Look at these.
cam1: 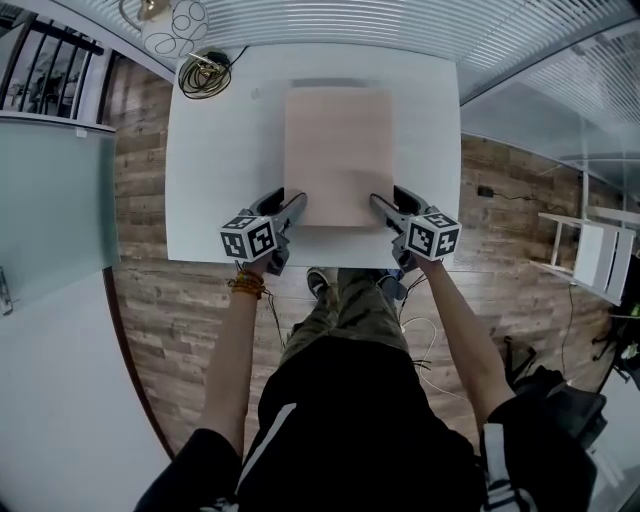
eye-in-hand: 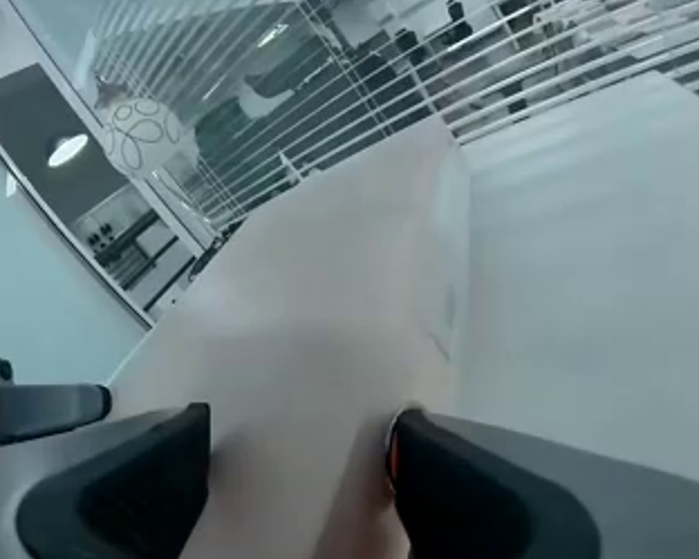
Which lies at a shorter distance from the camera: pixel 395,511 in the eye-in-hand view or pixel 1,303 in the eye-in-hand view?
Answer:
Pixel 395,511 in the eye-in-hand view
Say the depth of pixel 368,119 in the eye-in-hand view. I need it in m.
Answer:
0.469 m
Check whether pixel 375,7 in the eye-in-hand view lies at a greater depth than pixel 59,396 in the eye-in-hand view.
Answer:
Yes
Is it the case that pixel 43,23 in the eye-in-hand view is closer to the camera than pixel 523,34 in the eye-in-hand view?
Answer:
No
